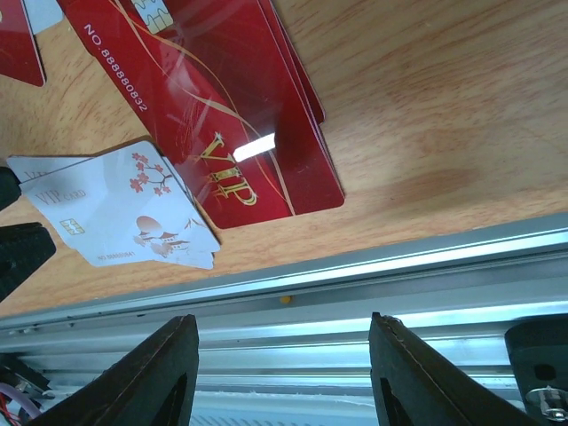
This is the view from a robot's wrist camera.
If I tell someone standing where the camera is to look left of the red credit card at (200, 67) to find the red VIP card at (20, 64), is that correct advice?
yes
Would it be wrong to deny that the red credit card at (200, 67) is to the left of the red VIP card at (20, 64), from the camera's perspective?
no
